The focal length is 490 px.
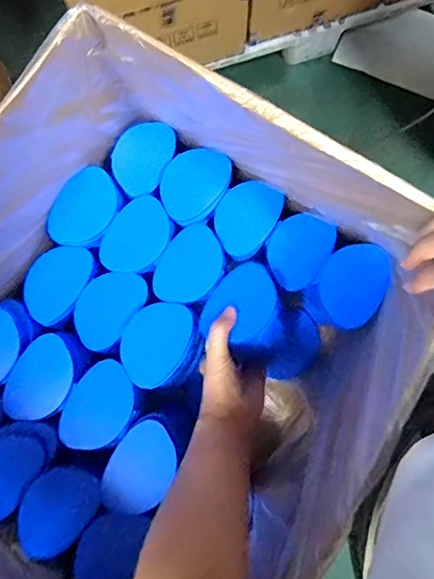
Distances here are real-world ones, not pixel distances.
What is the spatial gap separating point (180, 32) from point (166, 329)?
2.657ft

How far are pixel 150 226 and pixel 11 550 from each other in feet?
1.20

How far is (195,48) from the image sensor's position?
113.2 cm

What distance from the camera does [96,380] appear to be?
0.56 metres

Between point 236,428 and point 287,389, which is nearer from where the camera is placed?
point 236,428

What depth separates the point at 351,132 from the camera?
1.46 meters

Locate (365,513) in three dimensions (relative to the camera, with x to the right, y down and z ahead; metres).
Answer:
(0.097, 0.142, 0.347)

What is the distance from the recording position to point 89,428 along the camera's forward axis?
21.84 inches

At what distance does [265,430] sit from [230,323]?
18.9 centimetres

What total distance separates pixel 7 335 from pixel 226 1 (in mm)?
882

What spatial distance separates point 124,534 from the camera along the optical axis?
559mm

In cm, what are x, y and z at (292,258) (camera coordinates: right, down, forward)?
(9.0, -4.0, 57.9)

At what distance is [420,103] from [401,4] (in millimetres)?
292

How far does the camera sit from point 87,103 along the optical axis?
486 mm

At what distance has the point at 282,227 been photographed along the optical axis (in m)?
0.58

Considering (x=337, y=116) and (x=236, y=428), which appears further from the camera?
(x=337, y=116)

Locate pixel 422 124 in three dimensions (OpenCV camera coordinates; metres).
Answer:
(0.579, -0.468, 1.321)

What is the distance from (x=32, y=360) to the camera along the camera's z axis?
60.8cm

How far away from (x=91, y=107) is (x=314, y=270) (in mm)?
309

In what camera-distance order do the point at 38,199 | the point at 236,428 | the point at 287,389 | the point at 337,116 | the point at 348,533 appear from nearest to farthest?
the point at 348,533, the point at 236,428, the point at 38,199, the point at 287,389, the point at 337,116

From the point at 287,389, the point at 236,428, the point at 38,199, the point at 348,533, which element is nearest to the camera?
the point at 348,533

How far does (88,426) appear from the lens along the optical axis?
555 millimetres
